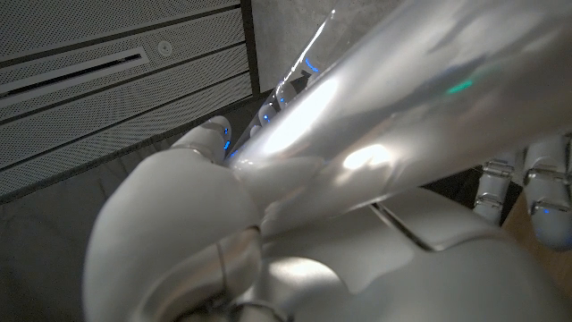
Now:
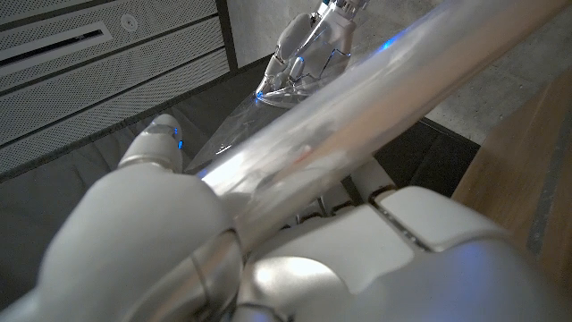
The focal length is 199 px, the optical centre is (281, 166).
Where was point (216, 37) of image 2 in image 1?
[241, 62]
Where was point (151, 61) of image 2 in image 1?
[178, 83]
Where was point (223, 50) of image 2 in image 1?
[247, 74]
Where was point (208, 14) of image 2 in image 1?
[236, 42]
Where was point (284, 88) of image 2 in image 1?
hidden
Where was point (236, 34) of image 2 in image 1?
[260, 60]
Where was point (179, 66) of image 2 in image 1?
[205, 88]
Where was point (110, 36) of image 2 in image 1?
[147, 59]
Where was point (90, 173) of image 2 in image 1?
[113, 188]
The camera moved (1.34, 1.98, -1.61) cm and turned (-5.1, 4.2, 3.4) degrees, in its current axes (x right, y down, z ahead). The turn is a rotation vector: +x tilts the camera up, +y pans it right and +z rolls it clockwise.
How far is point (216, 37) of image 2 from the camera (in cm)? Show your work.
Same point in image 1: (241, 62)
Lens distortion: small, but non-square pixels can throw off triangulation
Depth by eye ≈ 138.5 cm
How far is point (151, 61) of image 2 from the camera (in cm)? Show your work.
Same point in image 1: (178, 83)
Lens distortion: small, but non-square pixels can throw off triangulation
Depth by eye ≈ 123.6 cm
